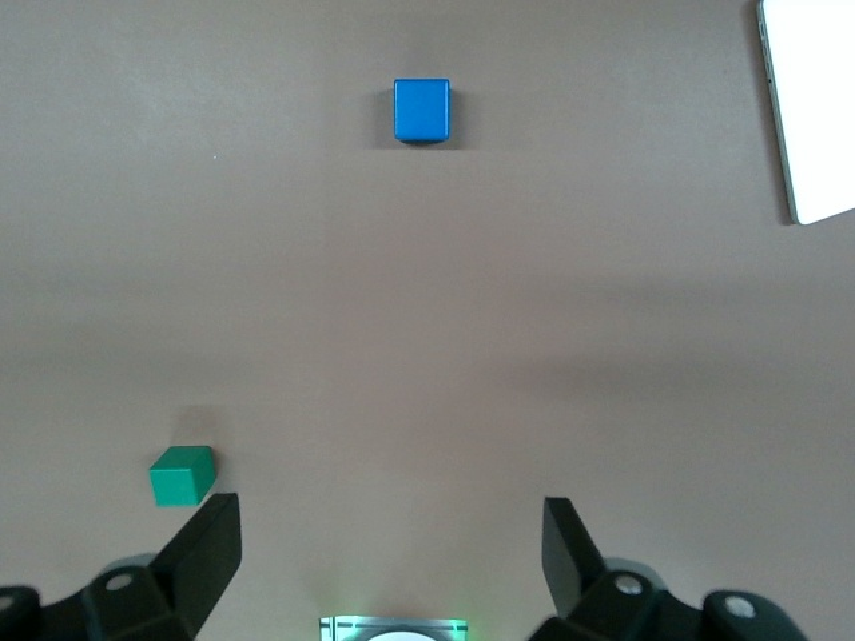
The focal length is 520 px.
Q: Which way would a fan aimed from the blue cube at pixel (x=424, y=111) at the green cube at pixel (x=183, y=476) push the air, right or left as seen by the camera?
A: left
Q: If x-coordinates increased from the right edge toward the left edge, would the green cube at pixel (x=183, y=476) have a lower x-coordinate than the blue cube at pixel (x=424, y=111)?
A: no
Q: To centre the white board at pixel (x=815, y=107) by trimming the frame, which side should I trim, right or left?
A: left
